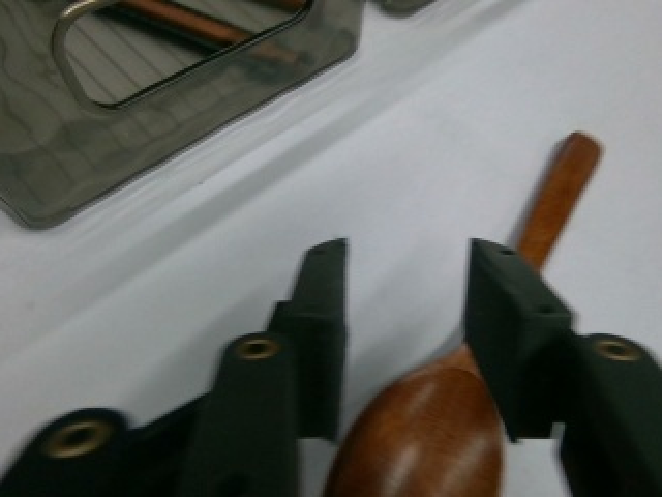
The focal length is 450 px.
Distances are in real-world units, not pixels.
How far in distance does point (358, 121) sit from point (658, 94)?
0.486ft

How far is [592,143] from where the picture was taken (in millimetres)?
175

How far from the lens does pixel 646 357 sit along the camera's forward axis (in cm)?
6.3

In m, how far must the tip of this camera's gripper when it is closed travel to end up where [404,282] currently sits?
0.038

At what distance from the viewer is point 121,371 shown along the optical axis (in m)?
0.131

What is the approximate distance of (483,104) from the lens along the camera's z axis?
0.625ft

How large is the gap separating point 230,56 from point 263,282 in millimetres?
76

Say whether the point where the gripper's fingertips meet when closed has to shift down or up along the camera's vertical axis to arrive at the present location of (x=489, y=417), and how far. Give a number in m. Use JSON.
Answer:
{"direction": "down", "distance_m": 0.030}

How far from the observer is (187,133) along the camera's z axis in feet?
0.537

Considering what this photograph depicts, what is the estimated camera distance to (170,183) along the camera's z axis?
163mm

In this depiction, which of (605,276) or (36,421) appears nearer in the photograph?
(36,421)

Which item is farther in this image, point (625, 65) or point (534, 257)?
point (625, 65)

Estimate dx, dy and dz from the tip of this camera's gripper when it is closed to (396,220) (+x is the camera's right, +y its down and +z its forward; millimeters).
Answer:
(4, -16, 49)

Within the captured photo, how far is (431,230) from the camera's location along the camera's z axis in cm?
15.9

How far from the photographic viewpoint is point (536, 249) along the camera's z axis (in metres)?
0.151

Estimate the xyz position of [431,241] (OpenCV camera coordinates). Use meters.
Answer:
(0.036, -0.003, 0.157)

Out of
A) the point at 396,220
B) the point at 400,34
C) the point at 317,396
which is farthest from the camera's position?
the point at 400,34

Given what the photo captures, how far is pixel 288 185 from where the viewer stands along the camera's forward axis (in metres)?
0.165

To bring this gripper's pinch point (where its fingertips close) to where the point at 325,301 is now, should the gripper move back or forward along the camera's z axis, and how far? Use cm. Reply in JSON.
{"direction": "back", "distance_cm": 3.3}

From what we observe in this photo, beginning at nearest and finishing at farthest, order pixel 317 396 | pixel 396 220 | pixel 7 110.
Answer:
pixel 317 396 < pixel 7 110 < pixel 396 220

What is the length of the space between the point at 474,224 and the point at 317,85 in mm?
89

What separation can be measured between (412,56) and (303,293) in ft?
0.525

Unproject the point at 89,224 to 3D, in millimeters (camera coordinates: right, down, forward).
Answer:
(-79, -8, 154)

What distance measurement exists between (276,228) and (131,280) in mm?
48

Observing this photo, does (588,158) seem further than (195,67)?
Yes

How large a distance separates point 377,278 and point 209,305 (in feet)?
0.177

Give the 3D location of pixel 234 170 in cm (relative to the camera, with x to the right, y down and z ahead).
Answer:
(-3.5, -2.8, 16.7)
